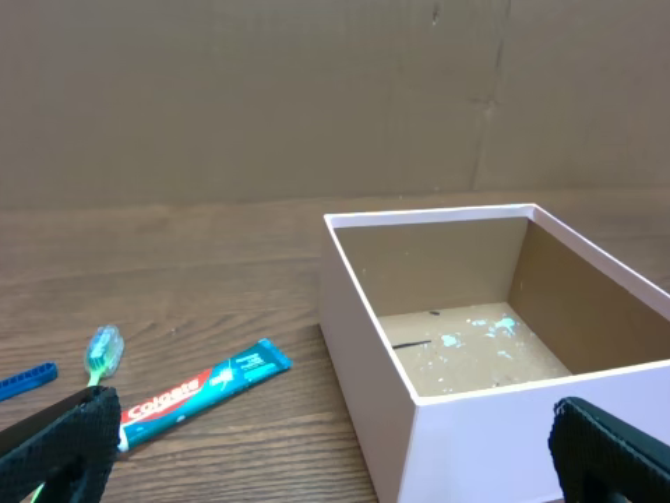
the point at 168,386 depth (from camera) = 0.322 m.
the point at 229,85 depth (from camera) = 0.535 m.
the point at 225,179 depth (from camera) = 0.593 m.
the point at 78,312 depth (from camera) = 0.390 m.
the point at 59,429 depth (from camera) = 0.075 m.
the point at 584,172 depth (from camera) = 0.716 m.
